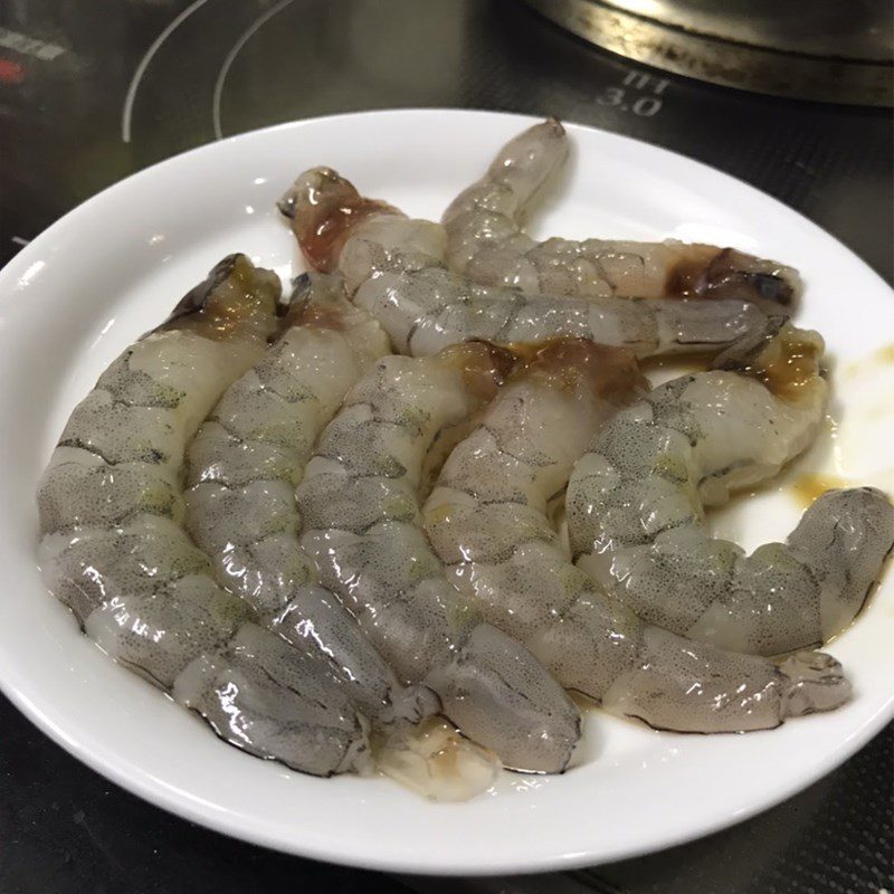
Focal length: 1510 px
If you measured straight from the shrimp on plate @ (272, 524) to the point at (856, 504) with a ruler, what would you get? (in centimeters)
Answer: 10 centimeters
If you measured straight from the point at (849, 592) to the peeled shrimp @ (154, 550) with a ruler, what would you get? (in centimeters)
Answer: 12 centimeters
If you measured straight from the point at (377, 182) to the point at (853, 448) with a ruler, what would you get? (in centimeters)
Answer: 12 centimeters
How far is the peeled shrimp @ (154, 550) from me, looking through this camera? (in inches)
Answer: 10 inches
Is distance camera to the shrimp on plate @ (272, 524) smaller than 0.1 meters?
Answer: no
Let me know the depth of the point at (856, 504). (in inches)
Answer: 11 inches
